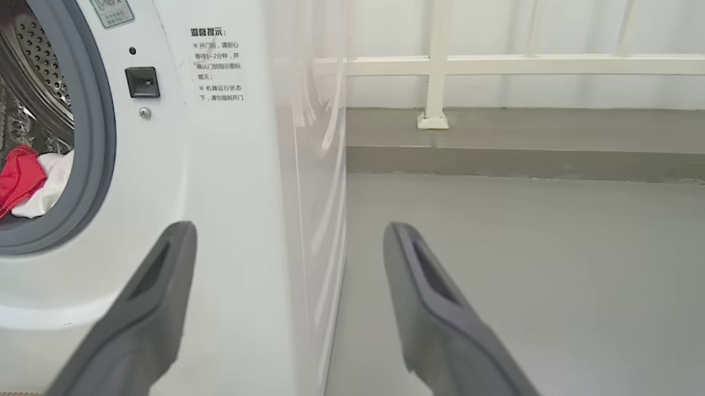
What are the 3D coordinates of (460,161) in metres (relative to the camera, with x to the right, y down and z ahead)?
(0.247, -0.087, 1.175)

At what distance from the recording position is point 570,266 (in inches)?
35.05

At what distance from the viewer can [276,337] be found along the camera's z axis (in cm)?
39.6

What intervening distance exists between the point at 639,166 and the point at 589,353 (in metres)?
0.581

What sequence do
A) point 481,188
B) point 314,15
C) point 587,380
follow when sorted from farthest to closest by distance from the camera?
point 481,188, point 587,380, point 314,15

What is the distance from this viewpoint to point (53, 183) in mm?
422

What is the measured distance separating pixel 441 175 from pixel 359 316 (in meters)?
0.527

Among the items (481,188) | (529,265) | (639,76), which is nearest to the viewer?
(529,265)

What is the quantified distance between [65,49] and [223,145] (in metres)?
0.128

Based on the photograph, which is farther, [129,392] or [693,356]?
[693,356]

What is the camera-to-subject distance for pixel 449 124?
1.283 metres

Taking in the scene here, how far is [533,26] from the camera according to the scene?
1.182m

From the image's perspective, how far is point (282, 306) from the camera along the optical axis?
0.378 metres

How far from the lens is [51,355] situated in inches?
17.40

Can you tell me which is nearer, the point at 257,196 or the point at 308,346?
the point at 257,196

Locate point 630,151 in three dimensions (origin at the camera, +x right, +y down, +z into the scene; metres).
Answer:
(0.592, -0.100, 1.125)

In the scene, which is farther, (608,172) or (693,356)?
(608,172)

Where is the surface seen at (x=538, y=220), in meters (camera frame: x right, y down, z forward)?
(0.364, 0.044, 1.017)

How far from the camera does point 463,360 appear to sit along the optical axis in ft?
0.253

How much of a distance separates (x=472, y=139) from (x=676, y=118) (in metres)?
0.513

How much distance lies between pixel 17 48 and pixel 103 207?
0.528 m

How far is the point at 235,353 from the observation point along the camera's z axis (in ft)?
1.351

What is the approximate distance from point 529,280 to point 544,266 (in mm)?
52
